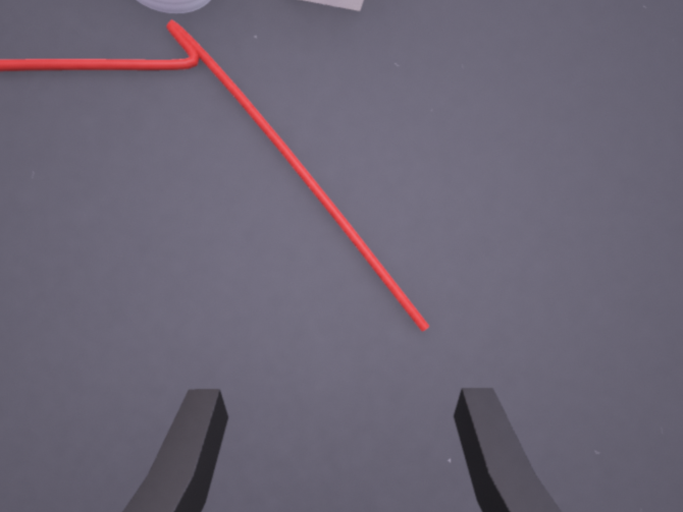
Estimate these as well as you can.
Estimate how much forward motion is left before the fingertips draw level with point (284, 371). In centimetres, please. 3.2
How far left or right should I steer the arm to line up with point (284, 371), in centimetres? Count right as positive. -2.4
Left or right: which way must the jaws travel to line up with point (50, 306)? left
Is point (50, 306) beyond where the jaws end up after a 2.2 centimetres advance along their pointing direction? yes
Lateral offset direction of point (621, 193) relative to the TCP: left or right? right
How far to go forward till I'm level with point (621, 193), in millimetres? 140
